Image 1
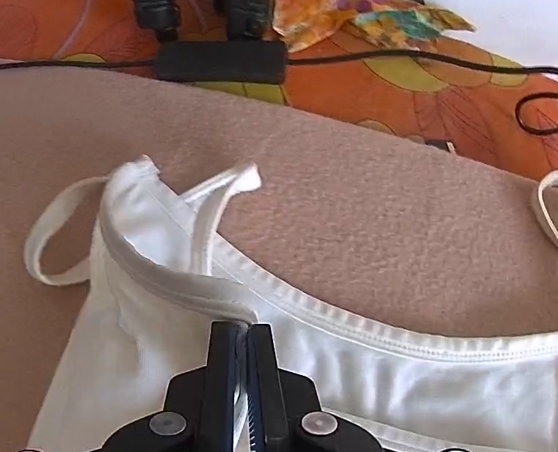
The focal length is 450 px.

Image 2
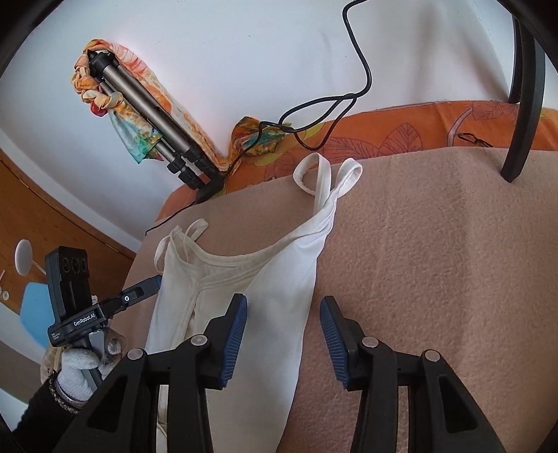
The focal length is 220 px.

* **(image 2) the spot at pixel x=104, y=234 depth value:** 125 cm
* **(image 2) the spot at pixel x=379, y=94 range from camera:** 19 cm
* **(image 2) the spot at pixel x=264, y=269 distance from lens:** 13 cm
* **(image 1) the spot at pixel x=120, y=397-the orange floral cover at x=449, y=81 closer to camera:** The spot at pixel x=120, y=397
